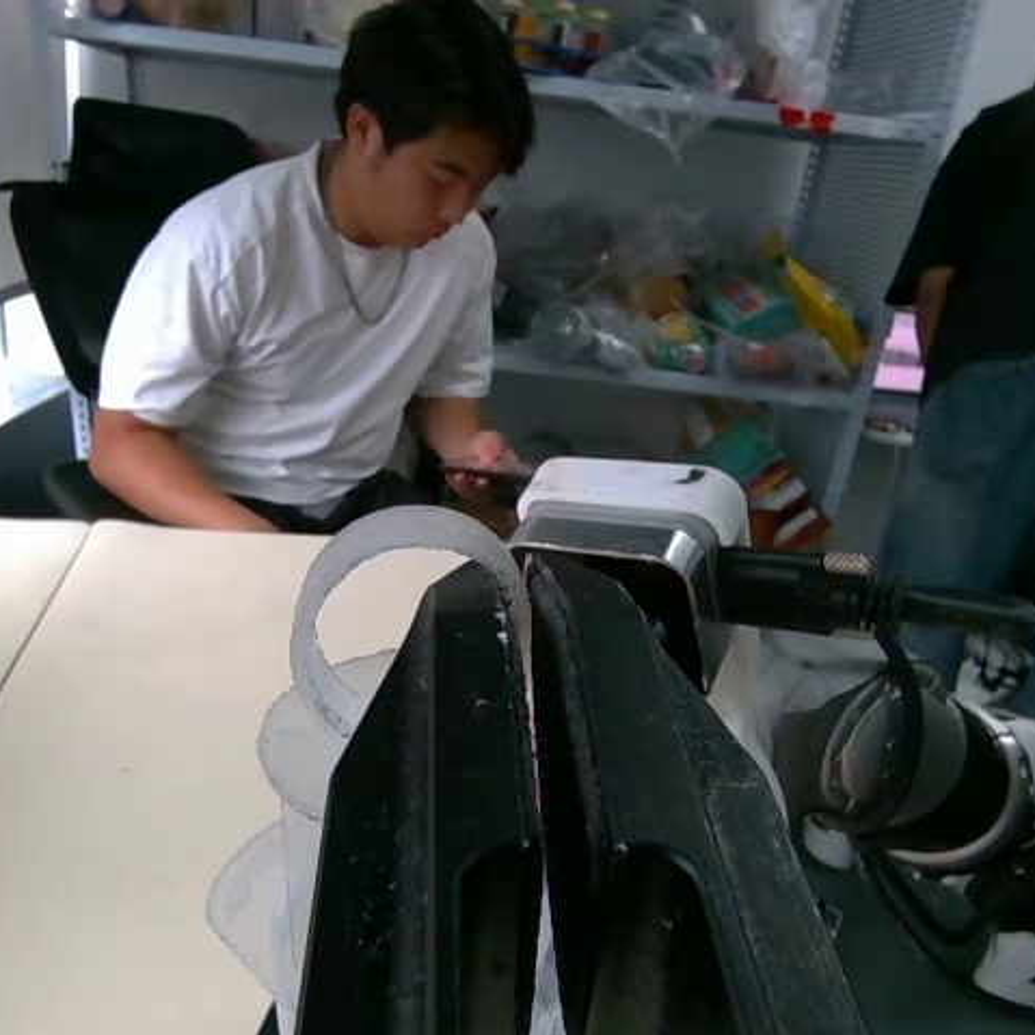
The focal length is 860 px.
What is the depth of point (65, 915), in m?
0.336
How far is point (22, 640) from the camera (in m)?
0.494
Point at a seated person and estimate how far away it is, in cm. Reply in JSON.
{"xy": [307, 323], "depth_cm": 91.9}
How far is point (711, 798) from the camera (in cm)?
6.3
